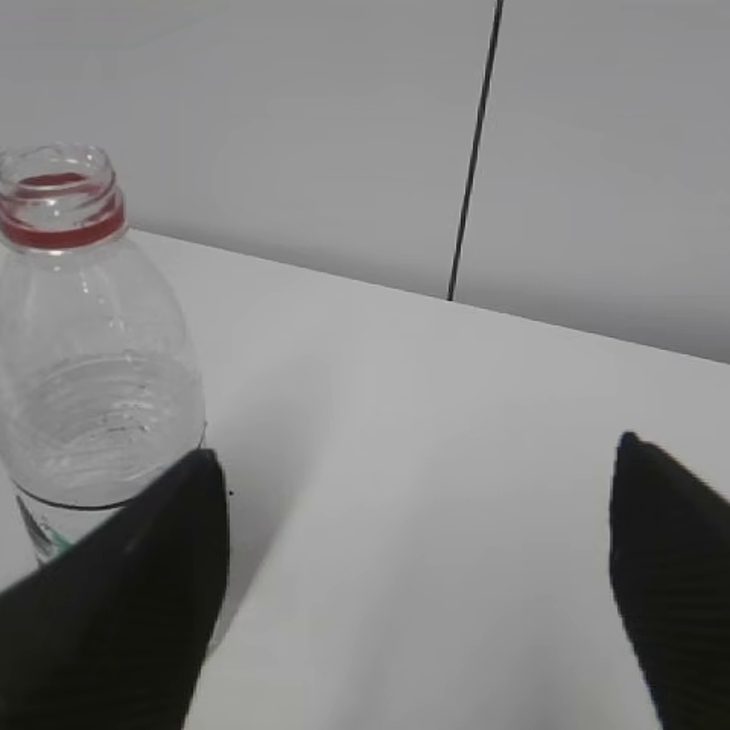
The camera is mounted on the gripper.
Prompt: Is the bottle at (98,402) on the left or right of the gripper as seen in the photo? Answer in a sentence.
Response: With the gripper as reference, the bottle at (98,402) sits to the left.

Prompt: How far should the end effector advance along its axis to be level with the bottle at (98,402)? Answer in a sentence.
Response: To be level with the bottle at (98,402), the gripper must still advance 0.094 m.

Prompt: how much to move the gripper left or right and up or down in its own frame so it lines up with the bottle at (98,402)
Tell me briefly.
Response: It's 0.092 m to the left and 0.034 m down.

